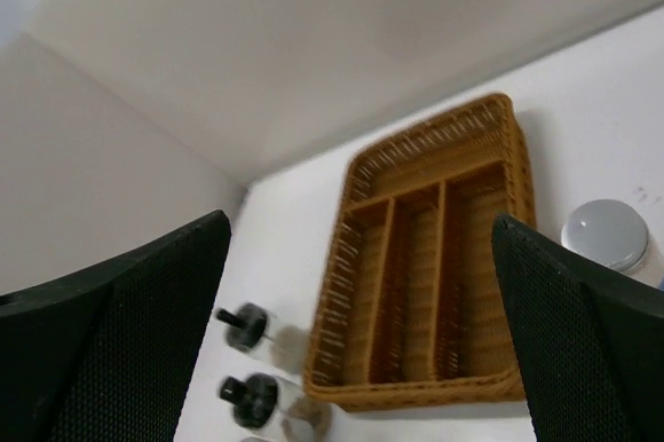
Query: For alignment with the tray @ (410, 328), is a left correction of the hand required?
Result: Nope
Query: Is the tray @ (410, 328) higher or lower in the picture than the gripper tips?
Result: The tray @ (410, 328) is lower in the picture.
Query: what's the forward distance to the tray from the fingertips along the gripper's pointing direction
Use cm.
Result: 12.0 cm along the approach axis.
